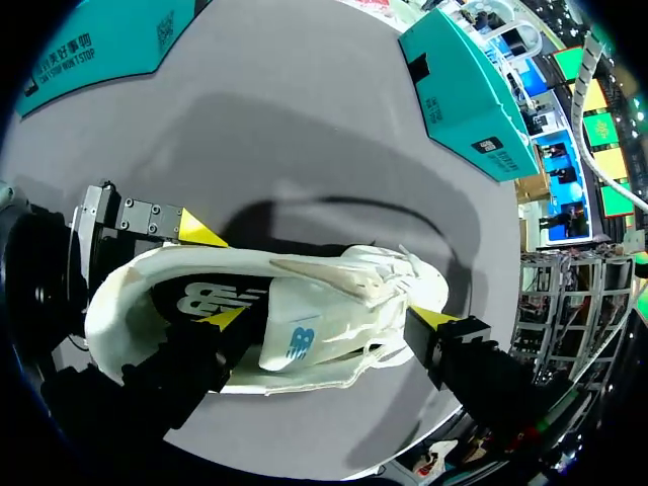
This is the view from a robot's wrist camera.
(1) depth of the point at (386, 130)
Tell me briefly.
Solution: It's 258 mm away.
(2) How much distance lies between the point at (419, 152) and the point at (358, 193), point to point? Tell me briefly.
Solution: Close to 143 mm.
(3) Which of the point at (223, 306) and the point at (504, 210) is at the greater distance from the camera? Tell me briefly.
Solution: The point at (504, 210), by depth.
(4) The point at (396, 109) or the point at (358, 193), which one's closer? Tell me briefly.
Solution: The point at (358, 193) is the nearer one.
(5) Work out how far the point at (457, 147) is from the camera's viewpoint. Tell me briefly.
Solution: It's 313 mm away.
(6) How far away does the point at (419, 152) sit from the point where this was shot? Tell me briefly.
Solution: I'd say 285 mm.
